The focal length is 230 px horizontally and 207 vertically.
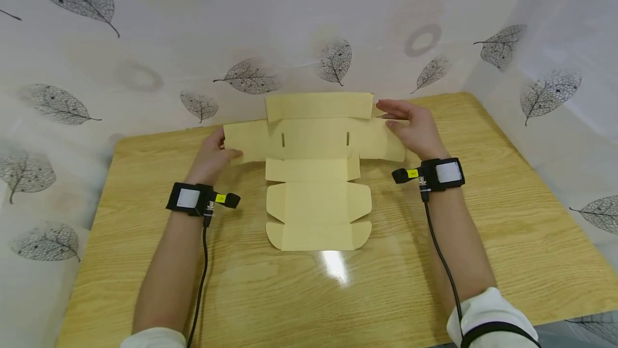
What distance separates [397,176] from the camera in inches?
17.01

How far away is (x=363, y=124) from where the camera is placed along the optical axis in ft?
1.595

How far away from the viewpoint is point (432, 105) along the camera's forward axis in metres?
0.627

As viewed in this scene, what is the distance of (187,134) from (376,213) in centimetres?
52.9

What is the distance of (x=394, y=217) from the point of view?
1.576 ft

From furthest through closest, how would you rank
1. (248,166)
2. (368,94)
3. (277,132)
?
(248,166) → (277,132) → (368,94)

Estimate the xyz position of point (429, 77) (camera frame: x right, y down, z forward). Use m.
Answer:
(0.306, -0.272, 0.583)

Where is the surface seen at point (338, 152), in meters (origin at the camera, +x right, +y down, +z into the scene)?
(0.065, -0.053, 0.520)

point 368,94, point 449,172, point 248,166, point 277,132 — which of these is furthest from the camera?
point 248,166

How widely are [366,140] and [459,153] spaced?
0.799 ft

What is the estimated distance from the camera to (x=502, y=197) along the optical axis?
1.627 ft

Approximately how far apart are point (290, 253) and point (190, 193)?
0.222 m

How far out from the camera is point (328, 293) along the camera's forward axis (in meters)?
0.416

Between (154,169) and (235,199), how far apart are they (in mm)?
262

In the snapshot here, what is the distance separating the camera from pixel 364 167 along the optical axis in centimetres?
54.2

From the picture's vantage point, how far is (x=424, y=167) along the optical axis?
39.7cm

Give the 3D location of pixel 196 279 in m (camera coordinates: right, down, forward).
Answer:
(-0.194, 0.201, 0.391)

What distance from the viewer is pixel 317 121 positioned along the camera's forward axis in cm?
49.3

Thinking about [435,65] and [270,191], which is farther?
[435,65]

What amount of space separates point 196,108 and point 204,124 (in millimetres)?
78

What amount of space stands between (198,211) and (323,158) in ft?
0.929

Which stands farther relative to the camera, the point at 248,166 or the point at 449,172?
the point at 248,166

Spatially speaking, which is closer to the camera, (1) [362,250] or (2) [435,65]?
(1) [362,250]
